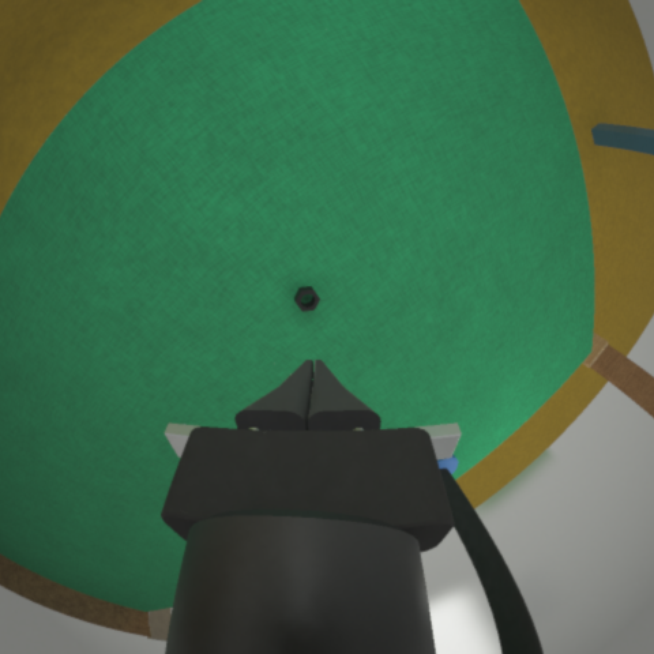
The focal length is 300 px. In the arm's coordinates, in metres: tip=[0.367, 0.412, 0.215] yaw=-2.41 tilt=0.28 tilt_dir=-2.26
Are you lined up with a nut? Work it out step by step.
Nut: pixel (311, 303)
Spot straight below the gripper: (279, 278)
Error right in the picture ≈ 0.025 m
Error up in the picture ≈ -0.025 m
Picture right, in the arm's axes = (cos(yaw), sin(yaw)) = (cos(-2.41), sin(-2.41)) = (-0.744, -0.668)
Picture up, in the arm's axes = (-sin(yaw), cos(yaw)) = (0.668, -0.744)
Move = error right · picture right + error up · picture up = 0.025 · (-0.744, -0.668) + (-0.025) · (0.668, -0.744) = (-0.035, 0.002) m
Target = tip + move = (0.367, 0.412) + (-0.035, 0.002) = (0.332, 0.414) m
Length of the move = √((-0.035)² + 0.002²) = 0.035 m
Lined up (within 0.02 m)? 0.035 ≥ 0.02, so no
